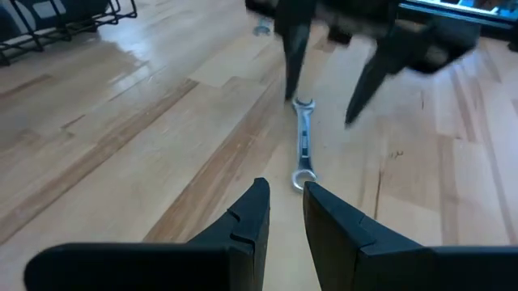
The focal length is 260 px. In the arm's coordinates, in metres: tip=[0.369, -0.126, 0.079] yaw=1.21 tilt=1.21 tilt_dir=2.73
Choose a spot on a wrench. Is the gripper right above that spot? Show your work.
Wrench: at (304, 108)
Spot straight below the gripper: (263, 269)
Offset right in the picture: about 0.042 m
Offset up in the picture: about 0.160 m
Picture right, in the arm's axes = (cos(yaw), sin(yaw)) = (cos(1.21), sin(1.21)) = (0.353, 0.936)
Picture up, in the arm's axes = (-sin(yaw), cos(yaw)) = (-0.936, 0.353)
Move = offset right * picture right + offset up * picture up = 0.042 * (0.353, 0.936) + 0.160 * (-0.936, 0.353) = (-0.135, 0.096) m
Goal = tip + move = (0.369, -0.126) + (-0.135, 0.096) = (0.234, -0.030) m
Length of the move = sqrt((-0.135)^2 + 0.096^2) = 0.166 m
Lined up (within 0.02 m)? 0.166 >= 0.02, so no
